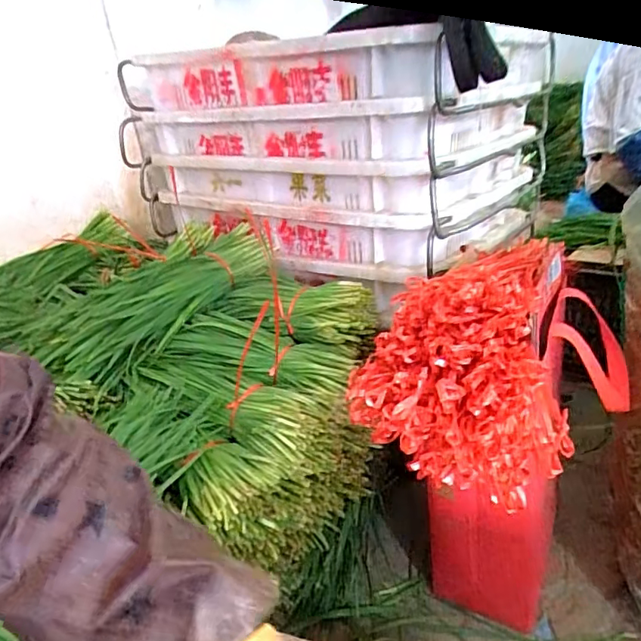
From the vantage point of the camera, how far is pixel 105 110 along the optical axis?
3.173ft

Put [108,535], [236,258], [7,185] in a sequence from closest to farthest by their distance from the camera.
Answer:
[108,535]
[236,258]
[7,185]

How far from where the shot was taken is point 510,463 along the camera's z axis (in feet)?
1.40

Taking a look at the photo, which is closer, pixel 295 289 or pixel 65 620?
pixel 65 620

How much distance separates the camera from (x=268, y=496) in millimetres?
550

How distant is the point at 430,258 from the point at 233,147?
1.205 ft

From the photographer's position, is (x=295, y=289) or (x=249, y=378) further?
(x=295, y=289)

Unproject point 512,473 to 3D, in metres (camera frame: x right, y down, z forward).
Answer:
(0.166, 0.133, 0.431)

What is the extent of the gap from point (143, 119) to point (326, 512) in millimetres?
750

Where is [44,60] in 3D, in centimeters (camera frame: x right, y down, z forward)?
(-53.4, -50.5, 96.5)

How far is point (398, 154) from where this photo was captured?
0.79 meters

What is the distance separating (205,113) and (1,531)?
692 mm

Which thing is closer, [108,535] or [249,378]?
[108,535]

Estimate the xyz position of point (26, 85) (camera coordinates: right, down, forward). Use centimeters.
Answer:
(-59.1, -47.3, 100.0)

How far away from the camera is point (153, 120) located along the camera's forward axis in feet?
2.92

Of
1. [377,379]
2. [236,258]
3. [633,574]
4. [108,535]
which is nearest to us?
[108,535]

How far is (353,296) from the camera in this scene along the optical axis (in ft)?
2.20

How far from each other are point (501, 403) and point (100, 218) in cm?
88.5

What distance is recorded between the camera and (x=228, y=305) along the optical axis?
0.73 meters

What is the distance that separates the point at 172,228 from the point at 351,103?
507 millimetres

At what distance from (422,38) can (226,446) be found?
20.93 inches

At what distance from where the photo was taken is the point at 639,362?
23.72 inches

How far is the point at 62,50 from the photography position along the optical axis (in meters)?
0.95
